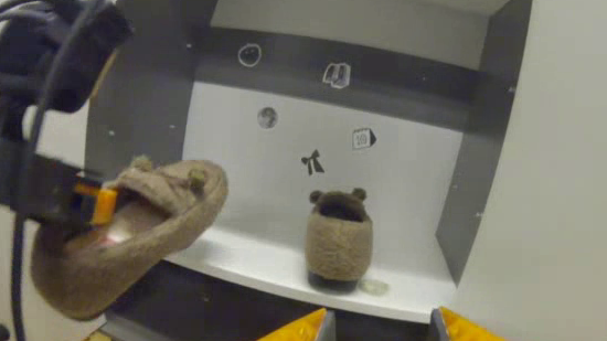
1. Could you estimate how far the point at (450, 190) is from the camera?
Depth: 0.546 meters.
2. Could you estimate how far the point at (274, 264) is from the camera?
Depth: 0.403 meters.
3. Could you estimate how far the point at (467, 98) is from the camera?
Depth: 0.534 meters.
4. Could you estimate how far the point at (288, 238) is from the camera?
Depth: 0.484 meters.
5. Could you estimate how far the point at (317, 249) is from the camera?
Depth: 0.364 meters.
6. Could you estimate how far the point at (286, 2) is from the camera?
Depth: 0.589 meters.
